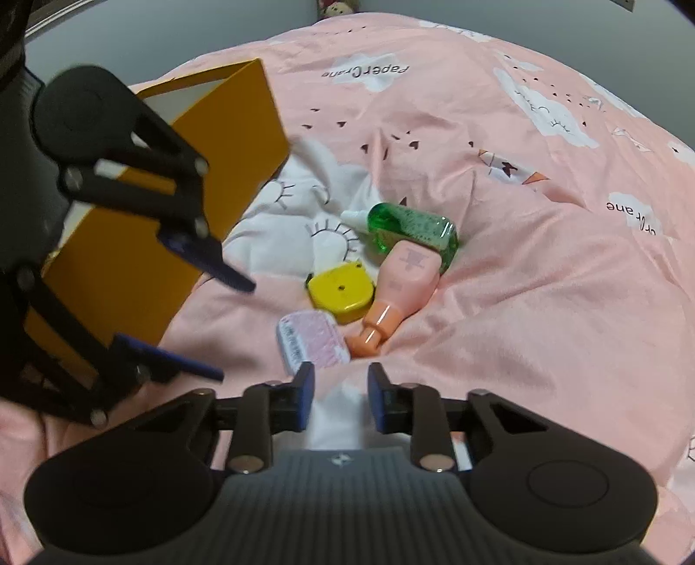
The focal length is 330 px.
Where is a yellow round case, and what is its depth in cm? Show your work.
Position in the image: (341, 291)
Edge pixels: (315, 308), (372, 280)
Span in pixels = √((372 - 315)² + (308 - 280)²) = 64 px
Real span ≈ 5.4 cm
Depth = focal length × real span / span in pixels = 330 × 5.4 / 64 = 27.8 cm
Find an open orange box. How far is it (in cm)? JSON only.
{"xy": [143, 244], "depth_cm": 19.5}
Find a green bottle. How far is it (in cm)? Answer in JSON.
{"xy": [413, 230], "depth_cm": 26.6}
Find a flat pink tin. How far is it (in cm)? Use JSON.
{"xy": [311, 343], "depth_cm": 24.0}
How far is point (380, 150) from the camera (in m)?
0.339
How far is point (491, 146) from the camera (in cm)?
36.7
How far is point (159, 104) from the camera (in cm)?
32.0
